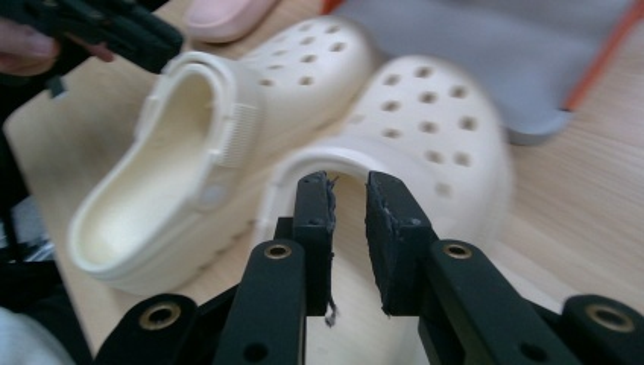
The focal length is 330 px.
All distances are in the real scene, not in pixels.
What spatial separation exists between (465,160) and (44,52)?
26.2cm

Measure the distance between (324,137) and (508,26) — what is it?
187 millimetres

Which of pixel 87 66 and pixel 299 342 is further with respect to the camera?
pixel 87 66

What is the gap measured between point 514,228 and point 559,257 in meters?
0.027

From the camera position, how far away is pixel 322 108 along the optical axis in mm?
225

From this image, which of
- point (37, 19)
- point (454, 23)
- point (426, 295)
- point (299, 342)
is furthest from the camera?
point (454, 23)

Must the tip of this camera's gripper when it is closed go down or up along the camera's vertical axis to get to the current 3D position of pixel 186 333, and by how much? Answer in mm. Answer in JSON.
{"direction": "down", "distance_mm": 18}

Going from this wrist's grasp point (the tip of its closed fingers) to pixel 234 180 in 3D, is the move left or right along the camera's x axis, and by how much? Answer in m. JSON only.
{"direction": "left", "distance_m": 0.063}

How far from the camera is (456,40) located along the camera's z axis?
282 millimetres

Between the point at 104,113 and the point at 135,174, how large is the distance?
0.177 metres

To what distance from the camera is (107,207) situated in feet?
0.768

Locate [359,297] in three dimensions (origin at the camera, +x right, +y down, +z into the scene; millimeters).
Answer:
(23, 71, 203)

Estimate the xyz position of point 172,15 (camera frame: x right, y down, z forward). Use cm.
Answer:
(-20.0, -22.3, 44.0)

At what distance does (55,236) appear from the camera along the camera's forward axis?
28.9 centimetres

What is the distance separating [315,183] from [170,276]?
0.581ft

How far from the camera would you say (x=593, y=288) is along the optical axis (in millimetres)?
177

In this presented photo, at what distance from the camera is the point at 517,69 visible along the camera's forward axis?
25.0cm

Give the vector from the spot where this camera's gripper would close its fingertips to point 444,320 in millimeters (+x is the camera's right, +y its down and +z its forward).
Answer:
(17, 22, -44)

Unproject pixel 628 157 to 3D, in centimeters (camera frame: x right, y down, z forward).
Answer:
(19.3, -1.6, 20.7)

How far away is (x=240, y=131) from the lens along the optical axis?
0.188 meters

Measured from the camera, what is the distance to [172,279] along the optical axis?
228mm

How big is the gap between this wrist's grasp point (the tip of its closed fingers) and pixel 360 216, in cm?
12.0

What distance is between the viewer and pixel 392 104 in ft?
0.620

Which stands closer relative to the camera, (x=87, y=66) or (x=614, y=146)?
(x=614, y=146)

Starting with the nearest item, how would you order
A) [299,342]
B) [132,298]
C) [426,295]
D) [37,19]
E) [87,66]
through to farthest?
1. [299,342]
2. [426,295]
3. [37,19]
4. [132,298]
5. [87,66]

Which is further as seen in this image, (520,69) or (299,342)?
(520,69)

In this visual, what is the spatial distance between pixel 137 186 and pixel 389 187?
21.9cm
